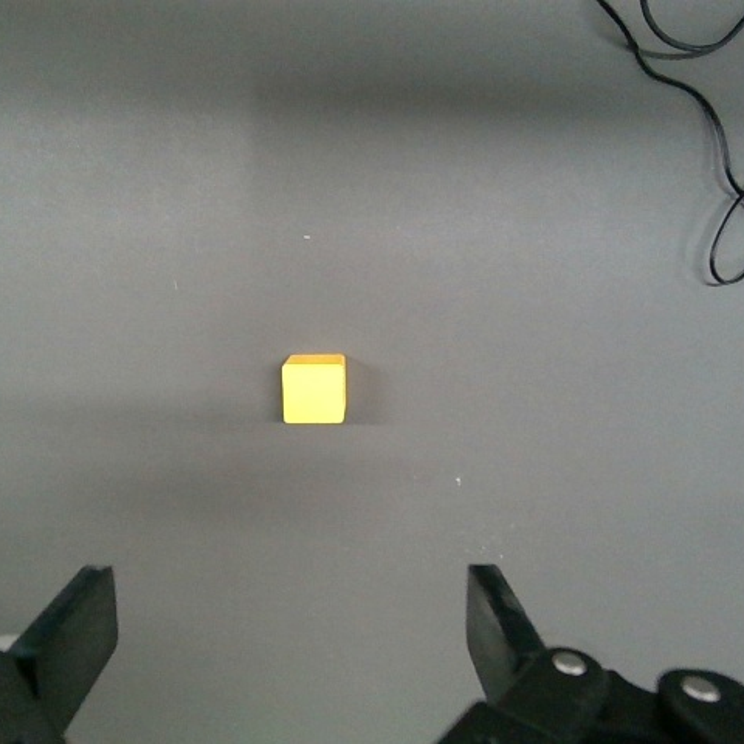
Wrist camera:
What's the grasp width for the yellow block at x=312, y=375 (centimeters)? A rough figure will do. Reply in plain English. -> The width of the yellow block at x=312, y=375 is 5 cm.
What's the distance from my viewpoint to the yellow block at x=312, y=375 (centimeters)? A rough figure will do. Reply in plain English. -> The yellow block at x=312, y=375 sits 49 cm from the camera.
